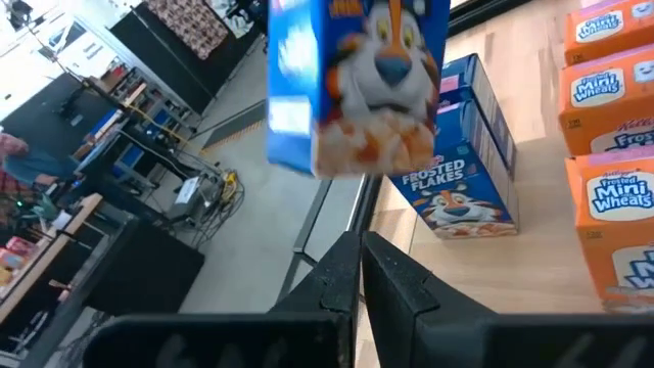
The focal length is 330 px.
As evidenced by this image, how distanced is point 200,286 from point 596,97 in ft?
8.323

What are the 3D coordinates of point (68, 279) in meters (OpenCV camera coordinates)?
(-1.921, 0.680, 2.409)

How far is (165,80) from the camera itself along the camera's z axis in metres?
4.809

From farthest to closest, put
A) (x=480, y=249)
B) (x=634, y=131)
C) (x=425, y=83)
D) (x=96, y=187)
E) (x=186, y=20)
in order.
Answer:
1. (x=186, y=20)
2. (x=96, y=187)
3. (x=480, y=249)
4. (x=634, y=131)
5. (x=425, y=83)

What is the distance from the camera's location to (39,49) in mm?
3680

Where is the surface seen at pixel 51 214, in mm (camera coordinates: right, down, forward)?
(-1942, 188, 2283)

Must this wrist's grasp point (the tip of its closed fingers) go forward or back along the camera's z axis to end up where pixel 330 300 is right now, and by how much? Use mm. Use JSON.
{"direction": "back", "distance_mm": 48}

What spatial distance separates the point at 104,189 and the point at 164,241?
79.9cm

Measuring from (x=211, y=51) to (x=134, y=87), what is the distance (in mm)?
1367

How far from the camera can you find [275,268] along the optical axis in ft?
6.455

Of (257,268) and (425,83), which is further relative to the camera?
(257,268)

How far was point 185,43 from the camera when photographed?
510.0 cm

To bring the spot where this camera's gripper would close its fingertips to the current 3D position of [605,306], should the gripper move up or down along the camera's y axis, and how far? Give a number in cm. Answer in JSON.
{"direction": "down", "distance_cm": 5.0}

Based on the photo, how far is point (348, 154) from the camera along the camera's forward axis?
0.128 metres

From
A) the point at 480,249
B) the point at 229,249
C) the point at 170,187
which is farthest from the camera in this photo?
the point at 170,187

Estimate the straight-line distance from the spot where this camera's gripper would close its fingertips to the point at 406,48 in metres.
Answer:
0.081

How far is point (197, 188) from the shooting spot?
316.1 cm

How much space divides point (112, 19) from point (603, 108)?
18.928 ft

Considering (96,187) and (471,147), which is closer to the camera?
(471,147)

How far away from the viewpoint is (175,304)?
2.293m

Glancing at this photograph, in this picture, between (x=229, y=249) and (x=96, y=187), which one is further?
(x=96, y=187)

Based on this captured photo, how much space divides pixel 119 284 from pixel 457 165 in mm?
2352

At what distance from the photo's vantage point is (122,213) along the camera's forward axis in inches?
95.52

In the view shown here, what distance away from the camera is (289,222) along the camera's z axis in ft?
7.096

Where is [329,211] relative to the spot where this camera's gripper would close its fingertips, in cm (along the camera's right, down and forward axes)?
(-1.3, 12.4, 187.5)

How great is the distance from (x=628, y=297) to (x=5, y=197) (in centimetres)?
325.8

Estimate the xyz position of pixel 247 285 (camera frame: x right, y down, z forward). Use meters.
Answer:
(-0.504, 0.605, 2.028)
